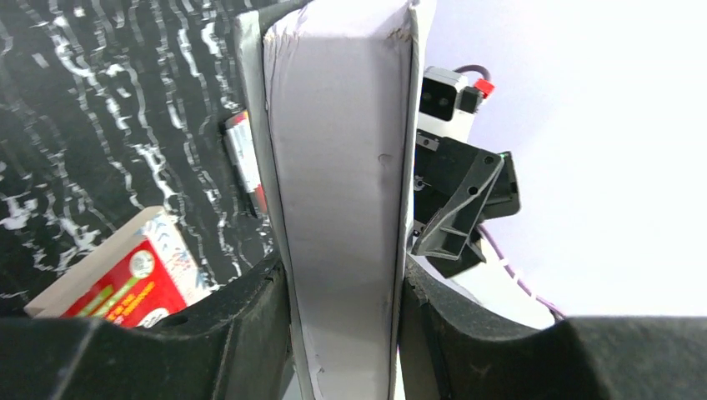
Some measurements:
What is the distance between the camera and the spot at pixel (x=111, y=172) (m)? The camera is 0.316 meters from the spot at pixel (x=111, y=172).
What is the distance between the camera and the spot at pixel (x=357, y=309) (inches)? I'd say 4.7 inches.
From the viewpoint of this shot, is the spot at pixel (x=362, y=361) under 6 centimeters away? no
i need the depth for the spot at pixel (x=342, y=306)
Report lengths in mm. Around 119 millimeters.
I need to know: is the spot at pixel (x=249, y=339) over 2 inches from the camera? yes
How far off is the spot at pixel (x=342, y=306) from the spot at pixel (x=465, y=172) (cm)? It's about 24.7 centimeters.
